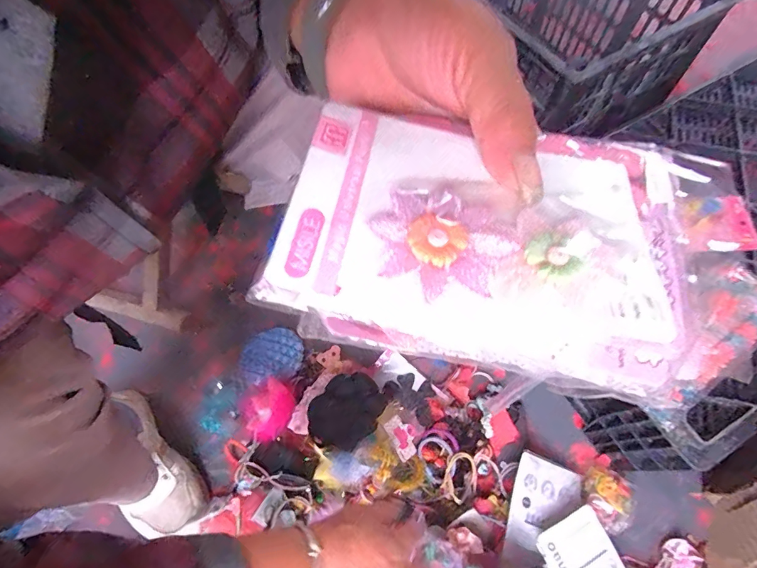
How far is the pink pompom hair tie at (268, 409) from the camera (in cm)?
58.1
